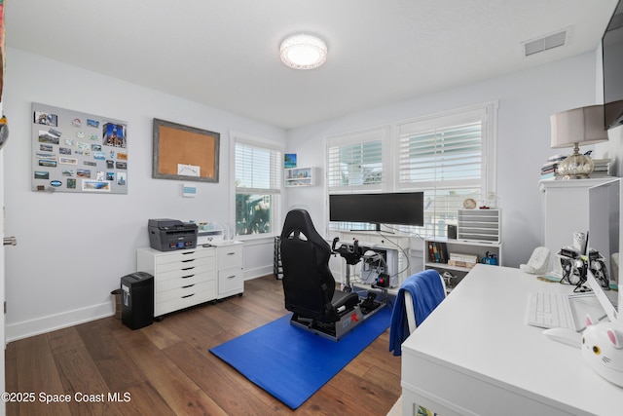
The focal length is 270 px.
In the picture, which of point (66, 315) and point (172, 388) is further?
point (66, 315)

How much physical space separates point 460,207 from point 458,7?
78.1 inches

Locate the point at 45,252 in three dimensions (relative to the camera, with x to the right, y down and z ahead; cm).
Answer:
(-251, 42, 252)

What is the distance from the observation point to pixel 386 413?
5.10ft

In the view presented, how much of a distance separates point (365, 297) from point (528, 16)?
3106 millimetres

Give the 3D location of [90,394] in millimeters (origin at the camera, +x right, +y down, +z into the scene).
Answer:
(-1418, 1191, 1713)

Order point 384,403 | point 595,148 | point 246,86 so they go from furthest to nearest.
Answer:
point 246,86 > point 595,148 > point 384,403

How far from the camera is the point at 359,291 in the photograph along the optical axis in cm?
368

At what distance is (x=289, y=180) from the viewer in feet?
15.2

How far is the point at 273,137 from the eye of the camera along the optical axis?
15.2 ft

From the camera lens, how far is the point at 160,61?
2.56m

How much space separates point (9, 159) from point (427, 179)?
13.8 feet

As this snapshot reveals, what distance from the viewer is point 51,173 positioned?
2531 millimetres

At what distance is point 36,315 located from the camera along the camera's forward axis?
2475 millimetres

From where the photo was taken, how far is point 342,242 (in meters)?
3.57

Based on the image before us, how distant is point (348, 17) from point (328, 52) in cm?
45

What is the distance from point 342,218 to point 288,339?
182 cm

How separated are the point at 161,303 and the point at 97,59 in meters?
2.44

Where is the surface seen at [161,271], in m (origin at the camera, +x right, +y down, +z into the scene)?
(-1.57, 0.66, 2.80)

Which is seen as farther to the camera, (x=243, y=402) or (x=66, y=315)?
(x=66, y=315)

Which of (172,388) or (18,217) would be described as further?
(18,217)

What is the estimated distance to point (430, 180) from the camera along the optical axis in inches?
131

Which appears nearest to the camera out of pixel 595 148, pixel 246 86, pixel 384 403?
pixel 384 403
